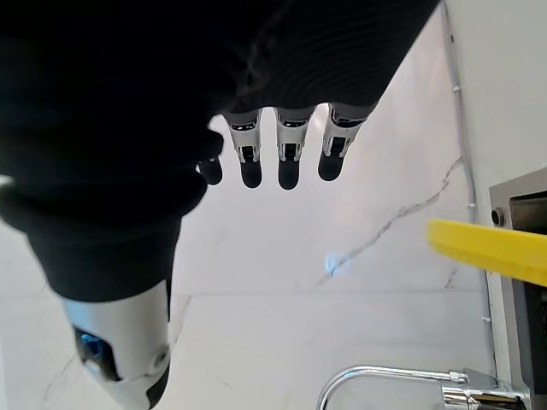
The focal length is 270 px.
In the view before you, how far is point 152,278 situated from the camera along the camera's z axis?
0.062 m

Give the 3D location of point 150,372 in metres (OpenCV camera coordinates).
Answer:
(-0.031, 0.043, 0.076)

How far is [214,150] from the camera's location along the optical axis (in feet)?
0.246

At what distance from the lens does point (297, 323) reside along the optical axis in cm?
58.0

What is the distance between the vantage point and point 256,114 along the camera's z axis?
0.143 metres

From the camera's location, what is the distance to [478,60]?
504 millimetres

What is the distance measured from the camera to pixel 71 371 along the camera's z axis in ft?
2.065

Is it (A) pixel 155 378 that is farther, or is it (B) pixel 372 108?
(B) pixel 372 108

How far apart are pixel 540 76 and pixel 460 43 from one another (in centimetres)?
26.1

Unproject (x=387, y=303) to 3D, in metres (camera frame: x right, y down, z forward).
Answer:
(0.261, 0.175, 0.555)

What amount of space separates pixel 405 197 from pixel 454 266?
15.7 centimetres

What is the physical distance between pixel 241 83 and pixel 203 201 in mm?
606

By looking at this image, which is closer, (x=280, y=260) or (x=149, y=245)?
(x=149, y=245)

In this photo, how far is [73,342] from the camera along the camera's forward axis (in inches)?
24.62

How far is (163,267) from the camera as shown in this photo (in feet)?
0.211

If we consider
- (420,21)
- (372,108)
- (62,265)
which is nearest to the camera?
(62,265)

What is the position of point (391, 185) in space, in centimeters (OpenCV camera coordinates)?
(27.3, -6.9, 56.5)

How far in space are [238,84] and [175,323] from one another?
27.93 inches

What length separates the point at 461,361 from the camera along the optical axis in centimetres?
50.9

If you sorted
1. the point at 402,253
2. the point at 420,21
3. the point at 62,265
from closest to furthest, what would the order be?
the point at 62,265 < the point at 420,21 < the point at 402,253

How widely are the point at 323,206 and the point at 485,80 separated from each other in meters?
0.375

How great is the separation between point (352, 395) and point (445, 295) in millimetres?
268

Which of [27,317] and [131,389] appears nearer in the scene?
[131,389]
